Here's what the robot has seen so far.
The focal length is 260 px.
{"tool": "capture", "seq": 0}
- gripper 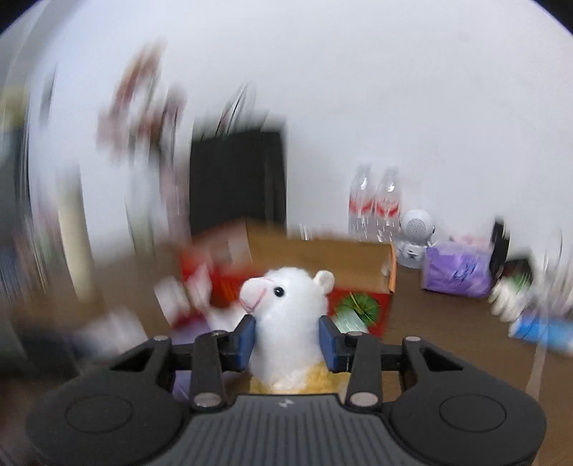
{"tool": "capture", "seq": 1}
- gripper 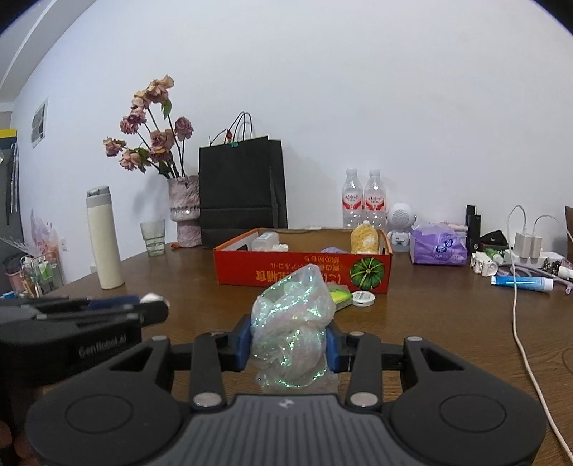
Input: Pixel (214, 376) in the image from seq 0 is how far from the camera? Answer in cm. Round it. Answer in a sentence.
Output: I'd estimate 7 centimetres.
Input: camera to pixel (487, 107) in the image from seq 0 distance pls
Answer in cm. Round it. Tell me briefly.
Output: About 43 centimetres.
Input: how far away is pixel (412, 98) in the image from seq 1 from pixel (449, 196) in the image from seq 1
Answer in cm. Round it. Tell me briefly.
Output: 31 centimetres
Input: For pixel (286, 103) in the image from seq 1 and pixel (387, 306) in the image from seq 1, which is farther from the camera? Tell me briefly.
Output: Pixel (286, 103) in the image from seq 1.
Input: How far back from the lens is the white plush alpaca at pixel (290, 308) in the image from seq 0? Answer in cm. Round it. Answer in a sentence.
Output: The camera is 13 centimetres from the white plush alpaca at pixel (290, 308) in the image from seq 0.
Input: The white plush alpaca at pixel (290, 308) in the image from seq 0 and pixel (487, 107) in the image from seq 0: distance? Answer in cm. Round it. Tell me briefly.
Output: Close to 69 centimetres.
